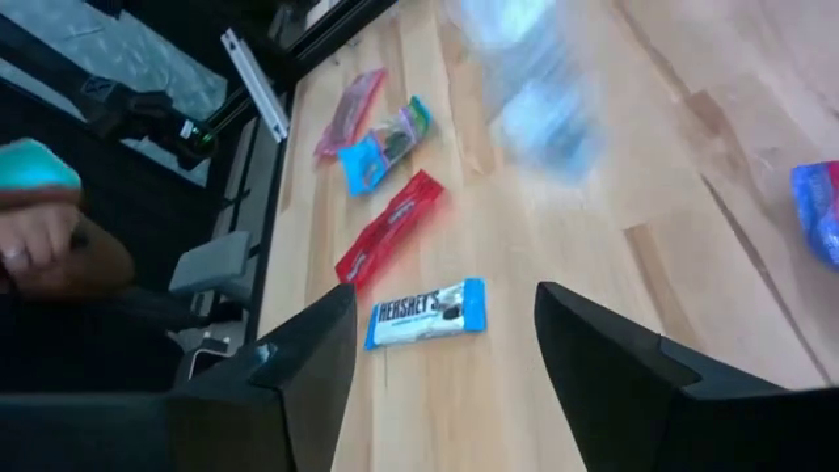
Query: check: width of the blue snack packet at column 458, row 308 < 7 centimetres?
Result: Yes.
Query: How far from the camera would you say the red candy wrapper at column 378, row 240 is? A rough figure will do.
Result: 33 centimetres.
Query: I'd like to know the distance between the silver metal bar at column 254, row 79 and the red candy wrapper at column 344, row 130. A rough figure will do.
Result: 18 centimetres.
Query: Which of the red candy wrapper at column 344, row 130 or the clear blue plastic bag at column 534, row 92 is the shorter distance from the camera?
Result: The clear blue plastic bag.
